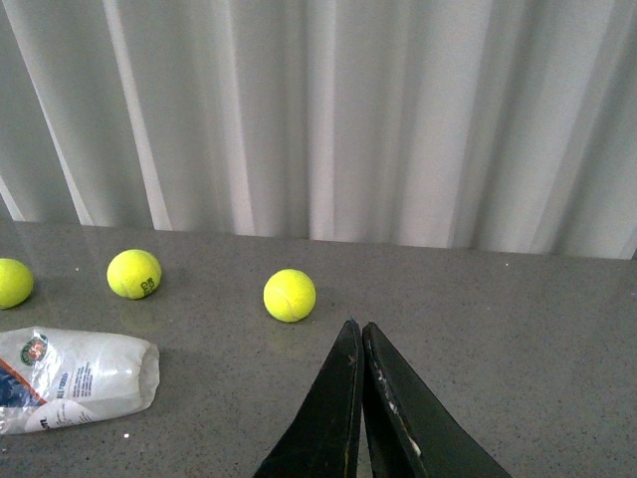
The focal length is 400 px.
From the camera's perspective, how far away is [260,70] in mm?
577

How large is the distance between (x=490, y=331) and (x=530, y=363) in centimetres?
6.2

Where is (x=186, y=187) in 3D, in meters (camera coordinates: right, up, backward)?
(-0.233, 0.099, -0.696)

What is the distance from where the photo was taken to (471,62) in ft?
1.742

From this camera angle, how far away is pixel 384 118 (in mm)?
622

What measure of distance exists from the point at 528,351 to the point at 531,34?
426 mm

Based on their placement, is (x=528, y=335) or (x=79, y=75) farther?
(x=79, y=75)

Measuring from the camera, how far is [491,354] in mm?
479

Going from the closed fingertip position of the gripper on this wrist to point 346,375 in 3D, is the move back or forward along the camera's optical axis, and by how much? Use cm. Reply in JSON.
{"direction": "back", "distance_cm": 2.3}

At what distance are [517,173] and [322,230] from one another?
1.099 ft

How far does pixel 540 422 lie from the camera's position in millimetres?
397

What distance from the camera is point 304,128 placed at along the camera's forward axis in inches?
25.08

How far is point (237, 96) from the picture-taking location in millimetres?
581

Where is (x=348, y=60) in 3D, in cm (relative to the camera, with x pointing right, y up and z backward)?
(4.2, 25.6, -55.1)

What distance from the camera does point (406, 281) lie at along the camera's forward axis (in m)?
0.609

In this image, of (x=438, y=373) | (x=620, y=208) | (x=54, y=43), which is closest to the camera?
(x=438, y=373)

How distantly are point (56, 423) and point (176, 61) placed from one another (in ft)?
1.615

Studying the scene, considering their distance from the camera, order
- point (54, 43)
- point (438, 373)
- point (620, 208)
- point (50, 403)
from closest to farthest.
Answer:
point (50, 403), point (438, 373), point (54, 43), point (620, 208)

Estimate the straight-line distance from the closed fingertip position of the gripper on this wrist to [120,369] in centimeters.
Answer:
36.3

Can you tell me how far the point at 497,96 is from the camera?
0.591 m

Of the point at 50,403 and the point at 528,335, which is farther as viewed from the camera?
the point at 528,335

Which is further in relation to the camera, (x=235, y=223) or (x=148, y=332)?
(x=235, y=223)

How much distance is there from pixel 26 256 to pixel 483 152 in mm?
771

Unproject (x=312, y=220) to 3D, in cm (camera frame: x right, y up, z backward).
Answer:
(-1.2, 4.2, -71.4)

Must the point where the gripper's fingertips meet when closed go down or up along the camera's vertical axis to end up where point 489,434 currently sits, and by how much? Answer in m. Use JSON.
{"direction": "down", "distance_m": 0.165}

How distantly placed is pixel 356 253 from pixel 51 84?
542 millimetres

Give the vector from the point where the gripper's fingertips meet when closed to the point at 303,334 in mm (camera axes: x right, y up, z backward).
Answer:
(-28, -92, -404)
